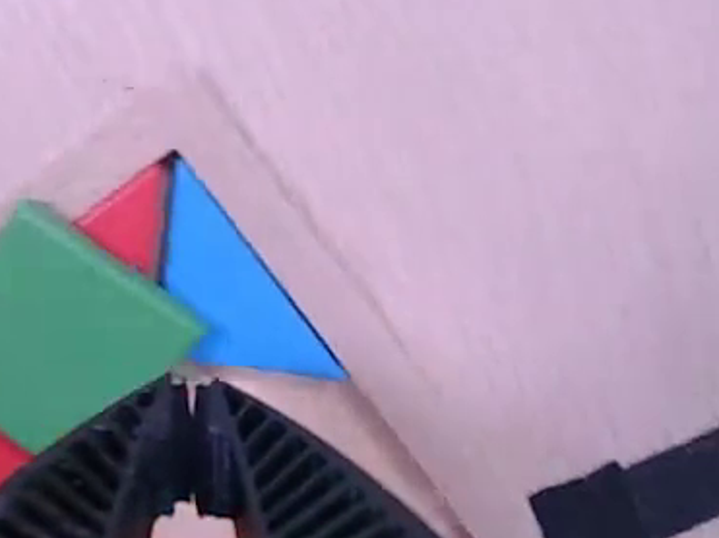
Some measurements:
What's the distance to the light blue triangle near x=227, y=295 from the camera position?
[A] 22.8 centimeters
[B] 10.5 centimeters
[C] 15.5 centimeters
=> [C] 15.5 centimeters
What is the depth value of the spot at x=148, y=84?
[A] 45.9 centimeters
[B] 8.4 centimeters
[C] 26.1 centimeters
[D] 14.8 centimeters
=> [D] 14.8 centimeters
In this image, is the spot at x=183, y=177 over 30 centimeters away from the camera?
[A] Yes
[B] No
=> [B] No
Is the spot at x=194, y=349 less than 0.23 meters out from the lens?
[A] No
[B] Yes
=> [B] Yes
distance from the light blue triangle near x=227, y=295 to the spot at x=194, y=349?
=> 1.2 centimeters
